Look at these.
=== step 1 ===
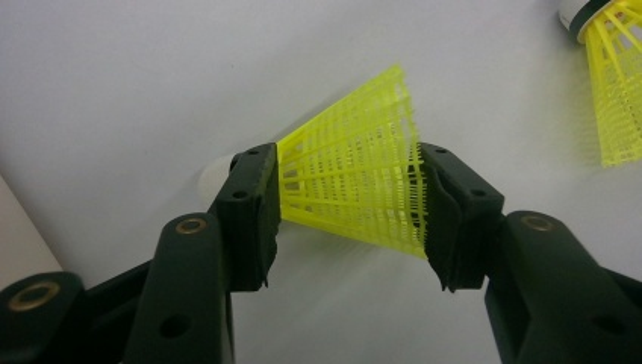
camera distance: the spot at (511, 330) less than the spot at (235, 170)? yep
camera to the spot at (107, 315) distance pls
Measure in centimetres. Roughly 6.2 cm.
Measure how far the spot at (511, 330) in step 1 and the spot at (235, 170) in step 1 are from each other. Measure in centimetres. I get 7.4 cm.
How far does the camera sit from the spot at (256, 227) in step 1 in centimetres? That's 7.7 cm.
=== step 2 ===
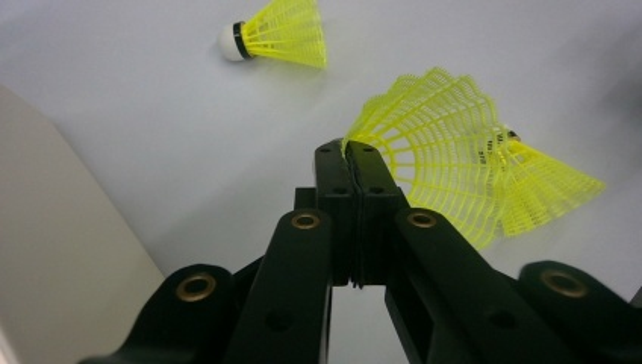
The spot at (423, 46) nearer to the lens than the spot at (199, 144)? nope
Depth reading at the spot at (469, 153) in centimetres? Roughly 17.0 cm.
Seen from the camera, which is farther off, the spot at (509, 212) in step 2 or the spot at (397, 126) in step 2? That would be the spot at (509, 212) in step 2.
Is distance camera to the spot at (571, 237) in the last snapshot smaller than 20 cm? nope
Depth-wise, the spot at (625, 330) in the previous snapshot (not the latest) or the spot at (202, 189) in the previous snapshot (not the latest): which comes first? Looks like the spot at (625, 330) in the previous snapshot (not the latest).
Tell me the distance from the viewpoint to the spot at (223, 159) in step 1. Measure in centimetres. Roughly 14.0 cm from the viewpoint.
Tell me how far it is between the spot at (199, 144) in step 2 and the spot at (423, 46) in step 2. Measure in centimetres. That's roughly 20.5 cm.
